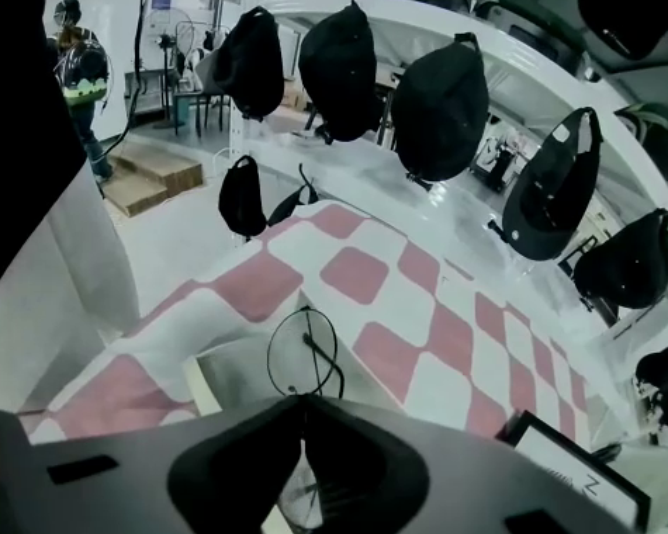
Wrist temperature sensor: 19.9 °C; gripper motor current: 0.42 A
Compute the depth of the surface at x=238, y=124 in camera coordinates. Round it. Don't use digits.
forty-eight centimetres

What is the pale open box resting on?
The checked cloth

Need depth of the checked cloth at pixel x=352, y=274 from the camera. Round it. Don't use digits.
twenty-five centimetres

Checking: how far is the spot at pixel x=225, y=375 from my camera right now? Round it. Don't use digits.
thirteen centimetres

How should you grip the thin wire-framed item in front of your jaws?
Gently, without bending the frame

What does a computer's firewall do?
Filters network traffic

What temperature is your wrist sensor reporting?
The wrist sensor is reporting 19.9 °C.

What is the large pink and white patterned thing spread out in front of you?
It is a checked cloth.

